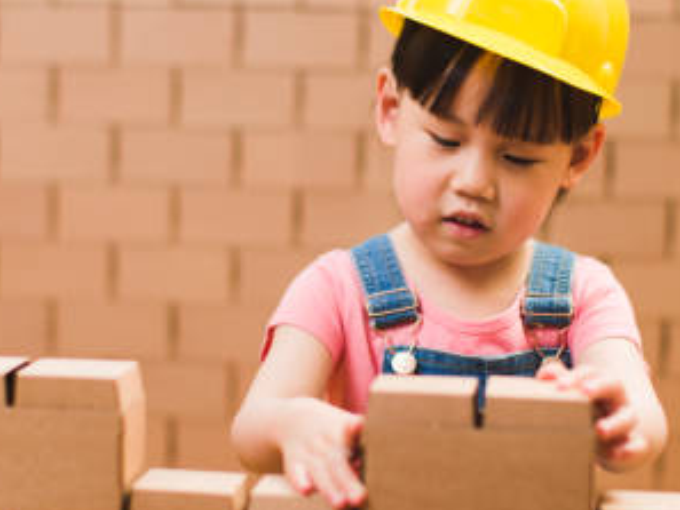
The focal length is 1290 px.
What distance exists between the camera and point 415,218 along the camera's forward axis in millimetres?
1589

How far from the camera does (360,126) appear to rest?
10.5 feet

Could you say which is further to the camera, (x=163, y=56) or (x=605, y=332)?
(x=163, y=56)

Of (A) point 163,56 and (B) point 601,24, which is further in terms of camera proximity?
(A) point 163,56

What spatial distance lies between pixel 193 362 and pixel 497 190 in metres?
1.86

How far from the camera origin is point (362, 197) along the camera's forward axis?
3.21m

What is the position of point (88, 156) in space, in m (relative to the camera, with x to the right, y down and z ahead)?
(-0.63, -0.25, 3.25)

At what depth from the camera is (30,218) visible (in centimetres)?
327

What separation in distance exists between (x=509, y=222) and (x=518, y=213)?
2 centimetres

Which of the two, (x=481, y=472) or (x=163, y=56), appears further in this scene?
(x=163, y=56)

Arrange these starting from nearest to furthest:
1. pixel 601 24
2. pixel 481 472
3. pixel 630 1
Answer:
1. pixel 481 472
2. pixel 601 24
3. pixel 630 1

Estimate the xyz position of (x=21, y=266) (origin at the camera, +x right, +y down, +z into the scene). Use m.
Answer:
(-0.81, 0.03, 3.28)

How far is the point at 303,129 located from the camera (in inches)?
126

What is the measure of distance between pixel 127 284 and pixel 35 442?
1.98 m

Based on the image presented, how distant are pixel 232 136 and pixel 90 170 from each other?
1.21 ft

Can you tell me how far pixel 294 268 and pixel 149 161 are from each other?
1.48 ft

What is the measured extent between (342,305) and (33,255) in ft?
5.82

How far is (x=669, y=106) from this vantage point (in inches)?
124

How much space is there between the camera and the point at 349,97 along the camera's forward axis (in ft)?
10.4

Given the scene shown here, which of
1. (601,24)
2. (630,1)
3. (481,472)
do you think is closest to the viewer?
(481,472)

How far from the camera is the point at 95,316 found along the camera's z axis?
3.27 meters

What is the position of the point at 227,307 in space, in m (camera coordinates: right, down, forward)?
(-0.28, 0.13, 3.26)

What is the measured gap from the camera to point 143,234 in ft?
10.7
